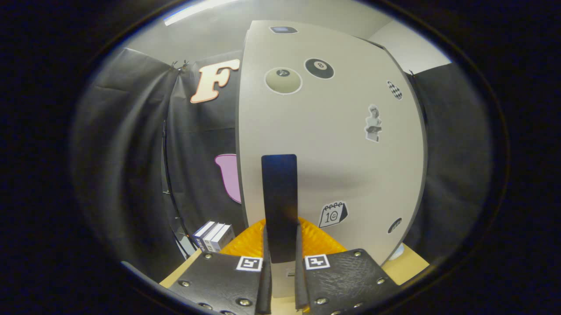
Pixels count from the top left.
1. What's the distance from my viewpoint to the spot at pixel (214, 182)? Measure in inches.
16.2
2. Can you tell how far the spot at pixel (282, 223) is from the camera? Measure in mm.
127
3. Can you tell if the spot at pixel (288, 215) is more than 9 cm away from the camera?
Yes
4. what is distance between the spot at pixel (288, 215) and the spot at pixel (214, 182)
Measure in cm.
36.1
